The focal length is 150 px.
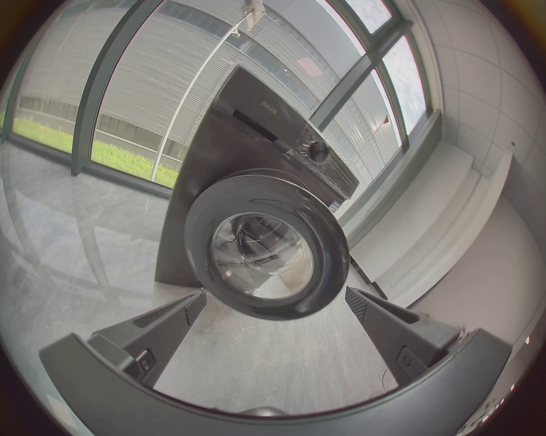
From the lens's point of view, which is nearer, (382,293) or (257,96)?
(257,96)

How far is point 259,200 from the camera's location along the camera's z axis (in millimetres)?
318

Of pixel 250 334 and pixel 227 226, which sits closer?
pixel 227 226

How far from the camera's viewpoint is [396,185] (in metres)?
1.666

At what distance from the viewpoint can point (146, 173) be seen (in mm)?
852

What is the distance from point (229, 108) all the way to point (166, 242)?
430 millimetres

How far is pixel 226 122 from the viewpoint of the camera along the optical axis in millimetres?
272

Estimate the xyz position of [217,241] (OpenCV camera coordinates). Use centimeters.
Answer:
(-16.6, 7.2, 42.9)

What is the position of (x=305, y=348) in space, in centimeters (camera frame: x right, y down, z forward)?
(19.5, 78.3, 68.6)

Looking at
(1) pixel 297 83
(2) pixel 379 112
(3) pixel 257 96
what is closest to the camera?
(3) pixel 257 96

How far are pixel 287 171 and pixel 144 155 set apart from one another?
1043mm

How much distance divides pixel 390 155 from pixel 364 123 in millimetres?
896

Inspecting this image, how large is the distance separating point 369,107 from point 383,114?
0.284m

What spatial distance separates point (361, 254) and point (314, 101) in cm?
237.7

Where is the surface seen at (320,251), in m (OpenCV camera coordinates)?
(0.111, 0.079, 0.330)

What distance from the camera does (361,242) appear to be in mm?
2326

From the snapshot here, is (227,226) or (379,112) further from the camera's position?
(379,112)

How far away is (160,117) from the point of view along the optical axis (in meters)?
0.679

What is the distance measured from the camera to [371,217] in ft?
6.391

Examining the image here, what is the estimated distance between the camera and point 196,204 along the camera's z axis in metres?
0.357

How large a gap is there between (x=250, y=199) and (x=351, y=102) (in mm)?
1327

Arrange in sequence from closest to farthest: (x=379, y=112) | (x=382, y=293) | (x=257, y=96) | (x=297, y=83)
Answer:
(x=257, y=96)
(x=297, y=83)
(x=379, y=112)
(x=382, y=293)

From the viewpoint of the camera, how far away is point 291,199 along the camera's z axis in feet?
0.970
